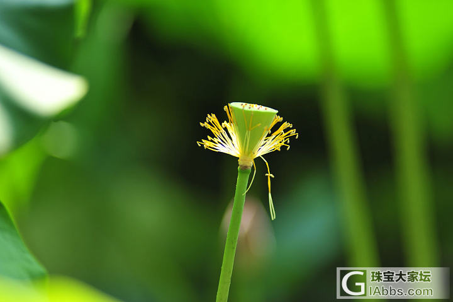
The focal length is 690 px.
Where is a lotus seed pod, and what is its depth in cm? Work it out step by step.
Position in the image: (251, 126)
Endpoints: (247, 161), (253, 104)
Size in the image = sqrt((253 - 247)^2 + (161 - 104)^2) = 57 px
Actual size: about 3.7 cm
Distance from the camera = focal length * actual size / size in the image = 690 * 3.7 / 57 = 44.8 cm
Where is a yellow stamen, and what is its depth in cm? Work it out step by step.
Position in the image: (268, 186)
Endpoints: (263, 157), (273, 219)
Size in the image = sqrt((273 - 263)^2 + (219 - 157)^2) = 63 px
Actual size: about 4.3 cm
Distance from the camera = focal length * actual size / size in the image = 690 * 4.3 / 63 = 47.1 cm
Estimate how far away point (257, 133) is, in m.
0.439
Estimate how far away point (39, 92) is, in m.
0.585
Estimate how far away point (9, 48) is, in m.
0.597
